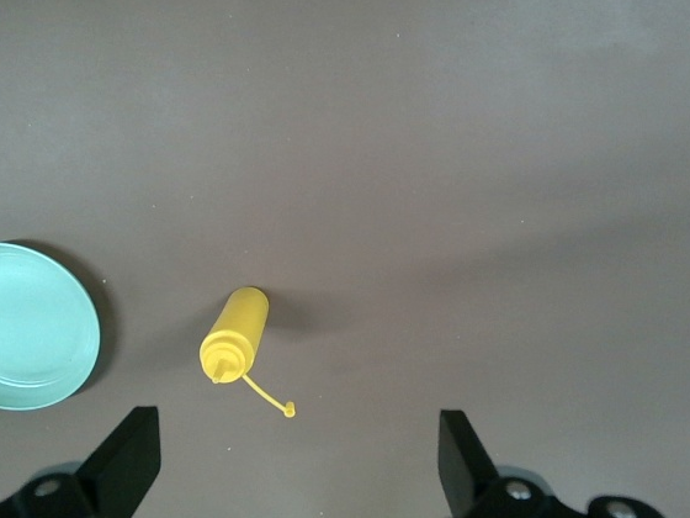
(1) How far from the camera would you say the yellow squeeze bottle at [235, 333] is? Use metres.
Solution: approximately 0.419 m
(2) Straight-line distance, the mint green plate at [14, 326] to the yellow squeeze bottle at [235, 333]? Use metres.
Solution: approximately 0.310 m
(3) Is the mint green plate at [14, 326] less than 1 m away from where the picture was taken?
Solution: yes
(4) Please tell me the depth of the spot at [180, 327] as seen from the camera. Use metres.
Solution: approximately 0.556 m
(5) Is the spot at [210, 444] nearer the camera than the spot at [595, 64], or is it the reverse?
Solution: the spot at [595, 64]
